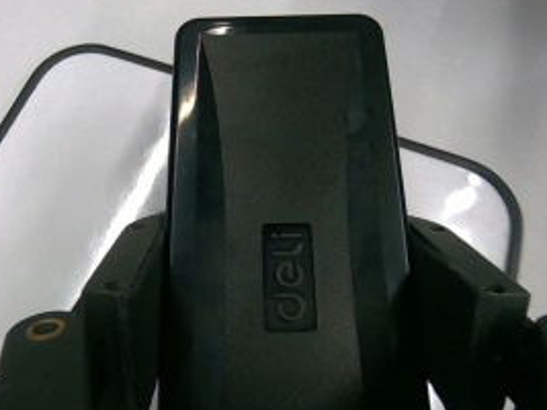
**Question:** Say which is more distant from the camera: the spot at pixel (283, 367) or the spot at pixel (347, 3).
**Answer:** the spot at pixel (347, 3)

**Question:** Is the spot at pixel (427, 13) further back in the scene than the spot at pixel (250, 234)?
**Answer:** yep

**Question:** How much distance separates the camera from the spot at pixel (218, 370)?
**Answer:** 2.9 in

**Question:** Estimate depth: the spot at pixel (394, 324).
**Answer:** 3.1 in

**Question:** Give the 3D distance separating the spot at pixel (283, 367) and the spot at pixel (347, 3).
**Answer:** 5.7 in

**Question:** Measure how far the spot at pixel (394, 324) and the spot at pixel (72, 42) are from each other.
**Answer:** 5.8 in

